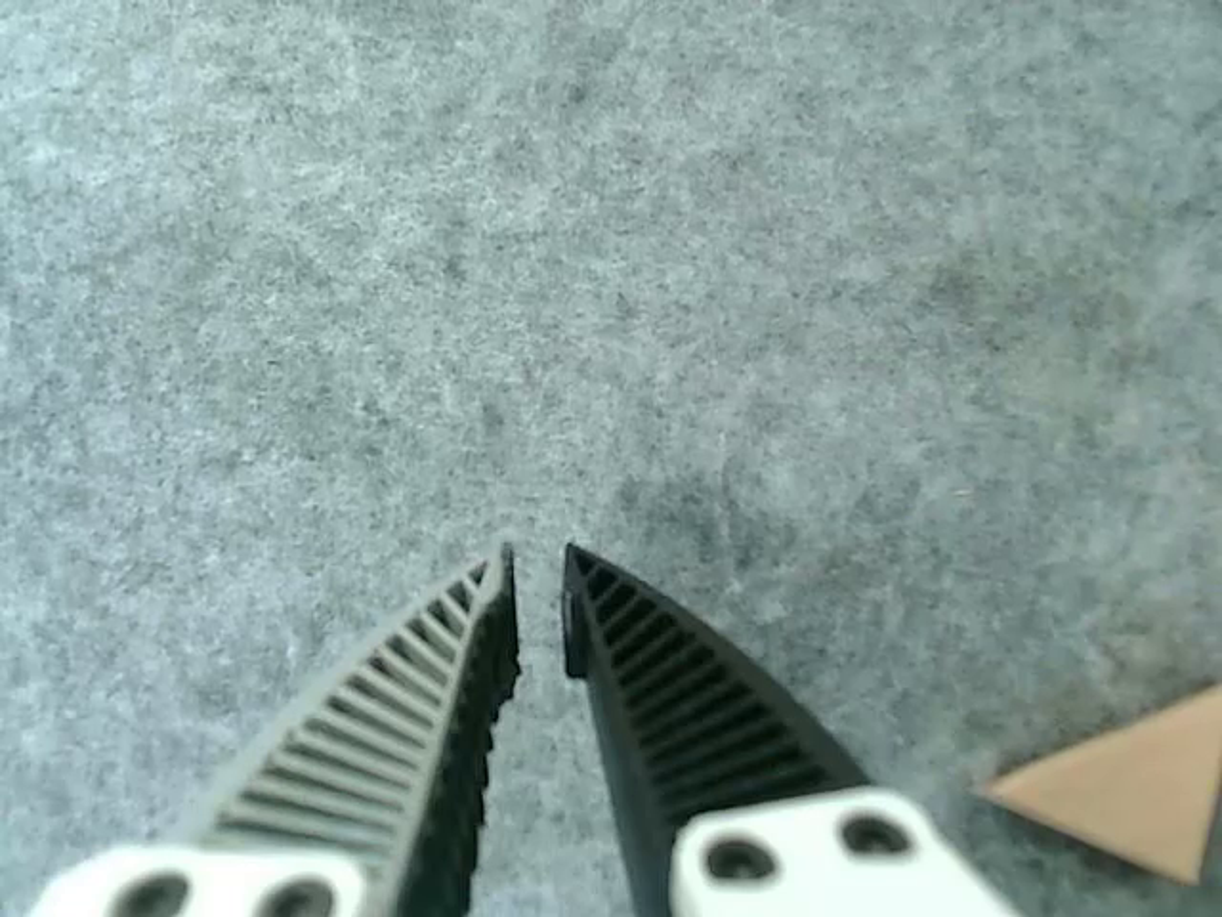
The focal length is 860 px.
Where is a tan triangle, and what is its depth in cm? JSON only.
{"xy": [1127, 784], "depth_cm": 13.9}
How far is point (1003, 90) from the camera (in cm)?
16.9
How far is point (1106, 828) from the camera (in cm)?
13.8
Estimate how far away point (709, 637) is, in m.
0.105
